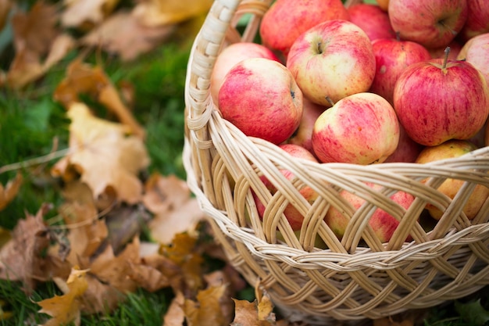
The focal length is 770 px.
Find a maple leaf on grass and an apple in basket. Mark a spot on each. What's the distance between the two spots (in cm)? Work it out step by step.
Maple leaf on grass: pixel (103, 155), depth ≈ 81.4 cm
Apple in basket: pixel (376, 217), depth ≈ 58.0 cm
Difference across the image ≈ 25.2 cm
Depth difference = 81.4 - 58.0 = 23.4 cm
Straight-line distance = √(difference across the image² + depth difference²) = √(25.2² + 23.4²) = 34.4 cm
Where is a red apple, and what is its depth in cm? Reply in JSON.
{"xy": [332, 61], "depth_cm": 62.4}
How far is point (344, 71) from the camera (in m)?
0.62
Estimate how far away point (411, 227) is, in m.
0.56
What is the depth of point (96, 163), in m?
0.81
